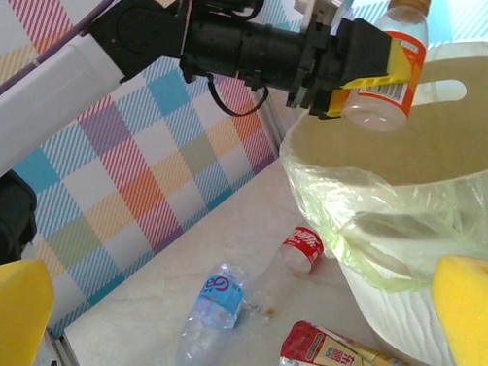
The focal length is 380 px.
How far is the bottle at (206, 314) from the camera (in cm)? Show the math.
True span ≈ 7.0 cm
Endpoints: (191, 309), (234, 326)
Span in the image = sqrt((234 - 191)^2 + (326 - 309)^2) = 46 px
Distance = focal length * true span / span in the image = 380 * 7.0 / 46 = 57.8 cm
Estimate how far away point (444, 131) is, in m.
0.489
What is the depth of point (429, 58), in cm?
47.0
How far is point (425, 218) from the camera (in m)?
0.281
